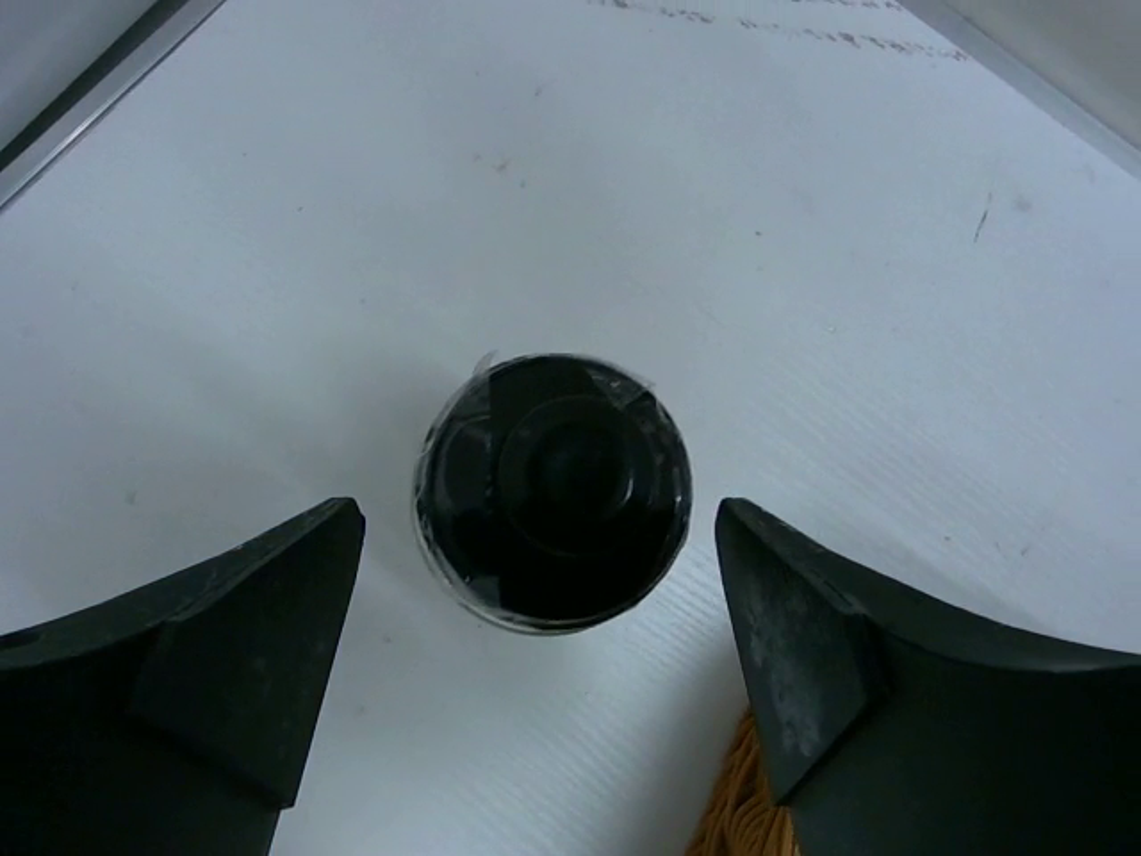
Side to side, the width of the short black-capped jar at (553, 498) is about 5.7 centimeters.
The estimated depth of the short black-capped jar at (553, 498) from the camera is 12.8 centimeters.
